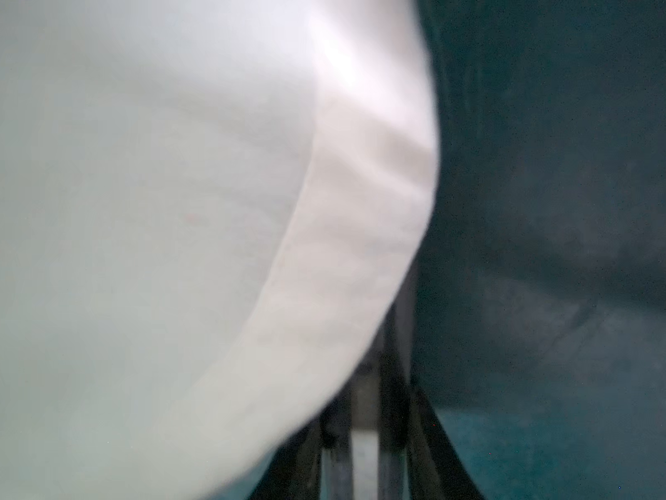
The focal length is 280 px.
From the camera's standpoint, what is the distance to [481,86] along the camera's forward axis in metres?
0.058

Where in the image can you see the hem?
(341, 226)

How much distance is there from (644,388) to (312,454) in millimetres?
104

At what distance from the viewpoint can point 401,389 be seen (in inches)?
3.34

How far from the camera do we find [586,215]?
65mm

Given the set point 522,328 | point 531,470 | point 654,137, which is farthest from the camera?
point 531,470

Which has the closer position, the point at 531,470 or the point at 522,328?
the point at 522,328

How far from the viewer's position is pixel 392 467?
0.288 feet

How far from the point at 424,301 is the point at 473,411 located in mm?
44

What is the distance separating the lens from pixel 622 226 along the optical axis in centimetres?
6.5

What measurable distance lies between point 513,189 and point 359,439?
0.077m

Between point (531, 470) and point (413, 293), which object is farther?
point (531, 470)

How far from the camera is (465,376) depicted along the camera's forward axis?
0.086m

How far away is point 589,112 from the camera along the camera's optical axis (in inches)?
2.26

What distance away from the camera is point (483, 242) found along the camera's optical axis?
70 millimetres

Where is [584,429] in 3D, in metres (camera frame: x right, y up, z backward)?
(0.086, -0.057, -0.089)

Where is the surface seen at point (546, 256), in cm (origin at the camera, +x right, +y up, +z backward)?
(5.7, -0.2, -7.0)

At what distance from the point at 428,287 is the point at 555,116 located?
0.048 m
